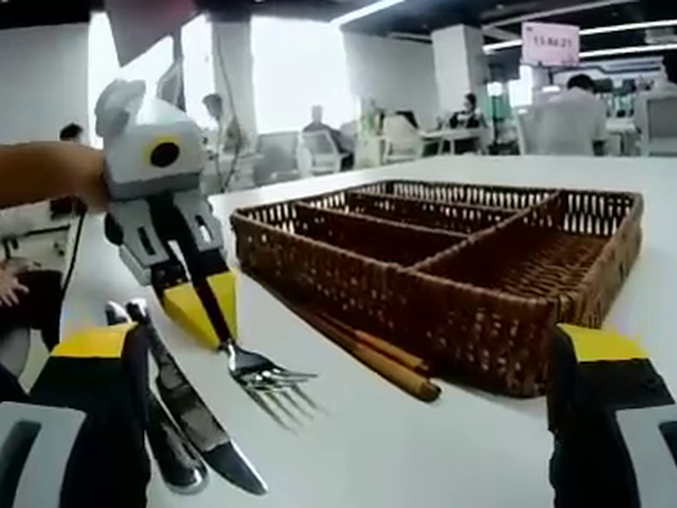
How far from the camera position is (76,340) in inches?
3.36

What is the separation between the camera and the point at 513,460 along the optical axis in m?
0.127

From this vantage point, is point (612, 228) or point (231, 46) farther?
point (231, 46)

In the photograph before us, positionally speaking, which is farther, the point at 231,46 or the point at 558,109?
the point at 231,46

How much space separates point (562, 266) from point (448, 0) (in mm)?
5619

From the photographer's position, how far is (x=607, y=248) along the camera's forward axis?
18.4 centimetres

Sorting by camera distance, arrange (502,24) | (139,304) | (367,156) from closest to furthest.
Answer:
(139,304)
(367,156)
(502,24)

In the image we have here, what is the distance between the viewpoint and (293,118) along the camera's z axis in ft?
15.720

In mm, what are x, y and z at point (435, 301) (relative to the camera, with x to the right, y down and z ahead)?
(50, 25, 193)

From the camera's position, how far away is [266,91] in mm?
4525

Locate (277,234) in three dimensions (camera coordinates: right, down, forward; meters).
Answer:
(-0.050, -0.016, 0.314)

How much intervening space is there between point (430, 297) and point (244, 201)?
630 mm

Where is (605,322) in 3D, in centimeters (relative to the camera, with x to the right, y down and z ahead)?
(16.6, 5.4, 19.8)

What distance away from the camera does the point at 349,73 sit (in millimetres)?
5098

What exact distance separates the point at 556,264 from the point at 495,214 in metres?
0.078

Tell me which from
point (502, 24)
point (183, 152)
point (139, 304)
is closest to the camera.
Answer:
point (183, 152)

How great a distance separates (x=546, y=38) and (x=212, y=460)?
3.146m

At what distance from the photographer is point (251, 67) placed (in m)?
4.352

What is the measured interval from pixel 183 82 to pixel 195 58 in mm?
3756

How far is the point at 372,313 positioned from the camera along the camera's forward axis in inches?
9.22

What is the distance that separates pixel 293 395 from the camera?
0.191 meters

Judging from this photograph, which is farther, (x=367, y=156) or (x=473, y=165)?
(x=367, y=156)

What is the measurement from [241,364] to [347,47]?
5.687 metres
